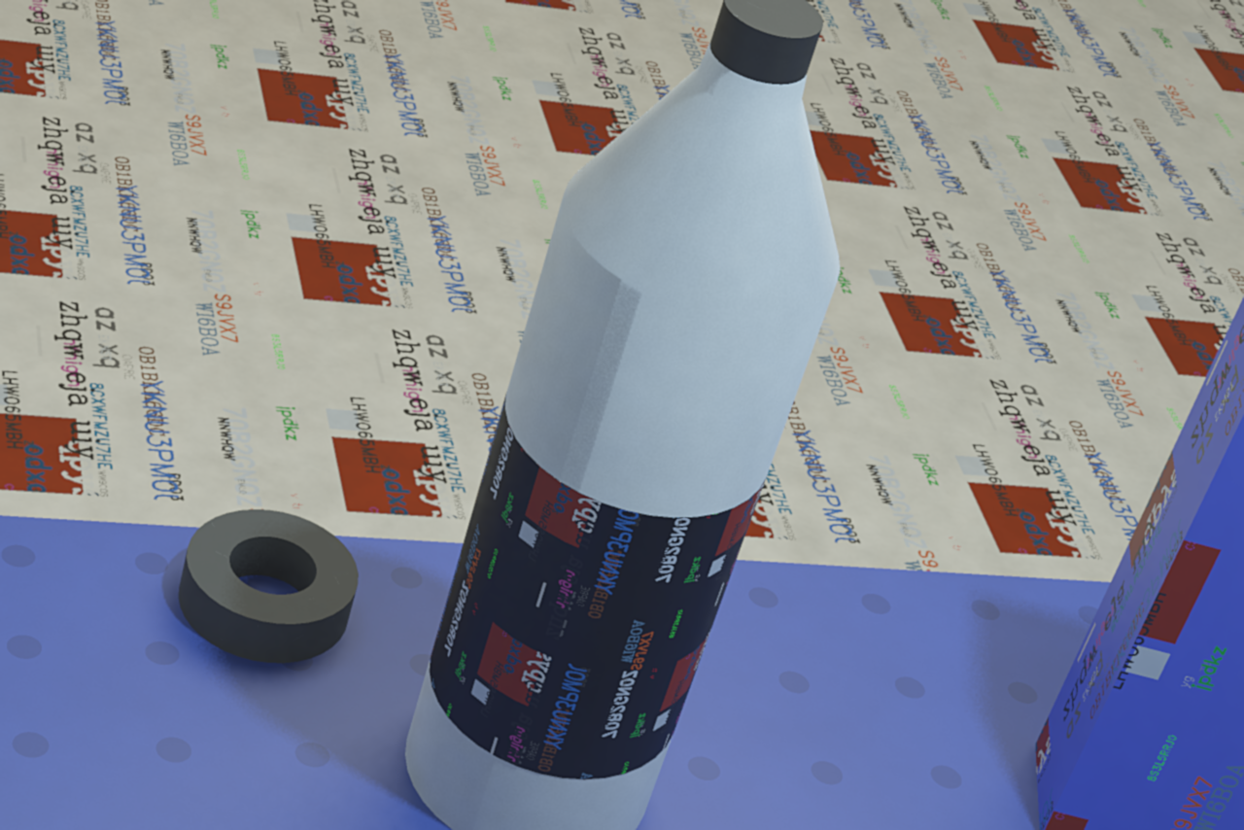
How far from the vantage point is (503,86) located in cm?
320.8

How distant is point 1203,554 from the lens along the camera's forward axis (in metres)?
0.960

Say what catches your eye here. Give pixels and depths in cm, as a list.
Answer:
- bottle (632,444): 86.3 cm

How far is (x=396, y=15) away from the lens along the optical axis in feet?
10.750

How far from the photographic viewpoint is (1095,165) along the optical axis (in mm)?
3419

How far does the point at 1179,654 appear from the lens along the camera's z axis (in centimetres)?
98.6

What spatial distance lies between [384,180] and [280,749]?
6.712ft

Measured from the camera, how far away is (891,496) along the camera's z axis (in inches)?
108.86

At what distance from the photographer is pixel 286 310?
9.038 feet

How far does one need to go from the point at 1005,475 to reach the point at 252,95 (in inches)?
35.70

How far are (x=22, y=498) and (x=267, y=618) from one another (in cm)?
148.7

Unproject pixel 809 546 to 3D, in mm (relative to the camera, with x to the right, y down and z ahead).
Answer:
(176, 124, 2666)

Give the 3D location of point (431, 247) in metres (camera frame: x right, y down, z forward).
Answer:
(-0.196, -0.172, 2.908)

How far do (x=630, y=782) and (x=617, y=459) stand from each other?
0.145 meters

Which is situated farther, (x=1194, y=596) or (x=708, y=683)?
(x=708, y=683)

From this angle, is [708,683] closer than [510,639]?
No

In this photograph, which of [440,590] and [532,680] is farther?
[440,590]

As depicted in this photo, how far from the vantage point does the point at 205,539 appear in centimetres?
102.7
